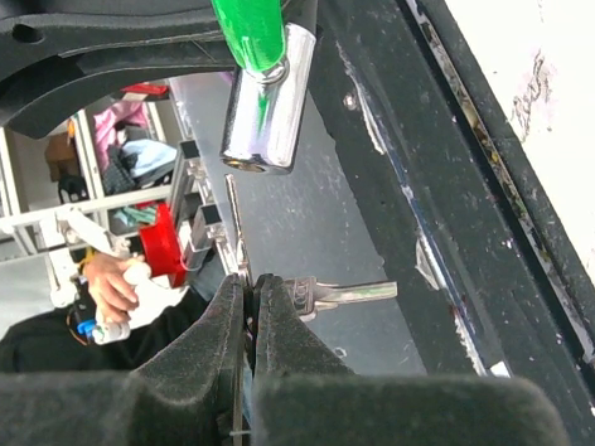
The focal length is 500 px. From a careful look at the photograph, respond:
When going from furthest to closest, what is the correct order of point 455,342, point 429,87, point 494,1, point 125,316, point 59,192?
point 59,192, point 125,316, point 455,342, point 429,87, point 494,1

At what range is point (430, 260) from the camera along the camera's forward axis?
0.32m

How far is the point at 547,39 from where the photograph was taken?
21.6 centimetres

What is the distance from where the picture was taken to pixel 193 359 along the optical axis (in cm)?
8.2

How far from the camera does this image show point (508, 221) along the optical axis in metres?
0.26

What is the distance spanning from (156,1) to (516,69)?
0.17 meters

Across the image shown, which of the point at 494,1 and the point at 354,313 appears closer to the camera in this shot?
the point at 494,1

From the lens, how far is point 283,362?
0.265 ft

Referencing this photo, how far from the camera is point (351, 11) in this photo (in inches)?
13.37

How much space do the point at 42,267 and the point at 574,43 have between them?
8.258 ft

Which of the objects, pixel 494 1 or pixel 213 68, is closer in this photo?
pixel 213 68

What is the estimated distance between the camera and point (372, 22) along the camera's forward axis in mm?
323

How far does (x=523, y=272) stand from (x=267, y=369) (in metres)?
0.22

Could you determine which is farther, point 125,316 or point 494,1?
point 125,316

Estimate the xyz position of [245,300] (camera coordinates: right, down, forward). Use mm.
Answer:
(-13, 20, 125)

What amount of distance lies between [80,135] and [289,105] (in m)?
2.14

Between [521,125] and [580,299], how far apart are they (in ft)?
0.29

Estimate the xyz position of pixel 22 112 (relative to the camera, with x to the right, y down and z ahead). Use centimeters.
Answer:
(-10.1, -4.1, 17.7)

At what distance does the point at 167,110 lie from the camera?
2.19m

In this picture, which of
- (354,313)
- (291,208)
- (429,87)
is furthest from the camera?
(291,208)

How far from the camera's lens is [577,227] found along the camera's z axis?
22.4cm

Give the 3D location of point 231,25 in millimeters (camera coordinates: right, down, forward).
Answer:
(-13, -38, 93)

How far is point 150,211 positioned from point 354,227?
1.84 m
